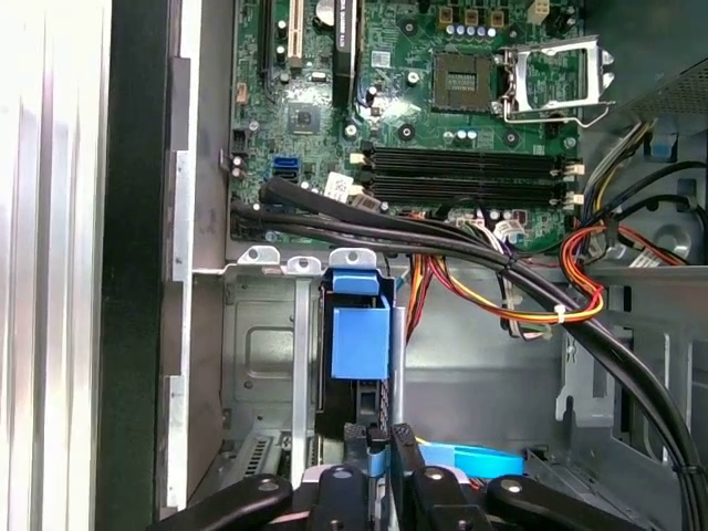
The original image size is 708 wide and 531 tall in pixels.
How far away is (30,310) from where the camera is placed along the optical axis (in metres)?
0.307

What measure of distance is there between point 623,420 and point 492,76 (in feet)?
0.870

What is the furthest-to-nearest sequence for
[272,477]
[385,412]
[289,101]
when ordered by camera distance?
[289,101]
[385,412]
[272,477]

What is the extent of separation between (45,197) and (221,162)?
141 millimetres

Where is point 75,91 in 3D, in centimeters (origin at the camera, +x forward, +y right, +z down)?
(30.9, -19.9, -12.8)

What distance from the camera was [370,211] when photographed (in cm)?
23.2

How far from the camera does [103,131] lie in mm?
310

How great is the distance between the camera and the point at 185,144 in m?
0.148

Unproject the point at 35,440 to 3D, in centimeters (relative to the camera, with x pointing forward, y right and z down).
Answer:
(30.7, -22.6, 12.1)

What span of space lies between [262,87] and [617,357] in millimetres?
271

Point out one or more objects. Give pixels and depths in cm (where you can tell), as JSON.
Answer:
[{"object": "cables", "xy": [537, 288]}, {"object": "metal drive cage", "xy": [266, 355], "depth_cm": 31.1}, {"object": "disk", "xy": [361, 365], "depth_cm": 16.0}]

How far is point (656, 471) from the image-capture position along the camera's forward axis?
0.234m

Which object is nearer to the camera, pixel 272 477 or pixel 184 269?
pixel 272 477

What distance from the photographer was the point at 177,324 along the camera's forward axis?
14.8cm

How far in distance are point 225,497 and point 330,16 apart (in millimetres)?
298

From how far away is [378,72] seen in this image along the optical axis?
0.304 metres

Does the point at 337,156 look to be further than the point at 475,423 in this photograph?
No

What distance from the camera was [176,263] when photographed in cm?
14.8
